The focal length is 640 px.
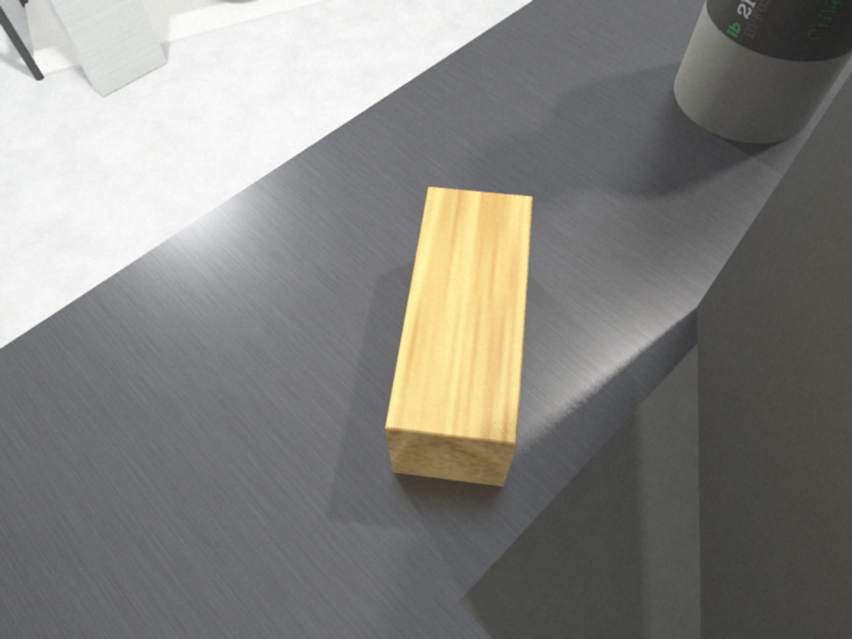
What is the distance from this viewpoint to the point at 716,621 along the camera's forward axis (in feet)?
0.537

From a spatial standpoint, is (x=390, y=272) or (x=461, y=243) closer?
(x=461, y=243)

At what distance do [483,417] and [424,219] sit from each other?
69mm

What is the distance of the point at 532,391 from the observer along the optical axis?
211 millimetres

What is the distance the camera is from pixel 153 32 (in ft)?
4.037

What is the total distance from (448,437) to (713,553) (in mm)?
80

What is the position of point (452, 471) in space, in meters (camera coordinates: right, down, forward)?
(0.008, 0.045, 0.188)

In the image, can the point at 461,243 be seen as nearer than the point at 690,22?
Yes

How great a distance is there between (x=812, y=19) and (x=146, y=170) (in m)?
1.127

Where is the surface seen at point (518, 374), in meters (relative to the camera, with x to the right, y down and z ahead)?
(0.025, 0.015, 0.173)

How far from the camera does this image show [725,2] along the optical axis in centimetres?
23.8

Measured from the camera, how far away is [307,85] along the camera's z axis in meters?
1.254

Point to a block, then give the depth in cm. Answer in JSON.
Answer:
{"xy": [462, 340], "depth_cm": 17.9}

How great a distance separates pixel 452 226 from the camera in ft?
0.656

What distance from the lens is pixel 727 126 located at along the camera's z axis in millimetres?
267

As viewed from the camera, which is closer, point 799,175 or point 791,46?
point 799,175

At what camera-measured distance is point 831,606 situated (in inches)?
4.55

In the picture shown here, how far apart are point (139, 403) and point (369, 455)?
0.079 meters
